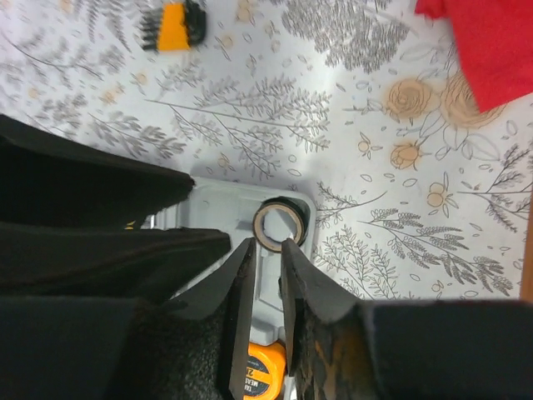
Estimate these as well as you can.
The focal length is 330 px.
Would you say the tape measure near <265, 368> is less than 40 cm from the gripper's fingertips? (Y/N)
Y.
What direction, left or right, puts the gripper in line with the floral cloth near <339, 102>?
right
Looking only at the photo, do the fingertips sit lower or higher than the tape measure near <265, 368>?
Higher.
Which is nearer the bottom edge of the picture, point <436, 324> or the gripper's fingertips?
Point <436, 324>.
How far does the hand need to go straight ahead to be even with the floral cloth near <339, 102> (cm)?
13.3
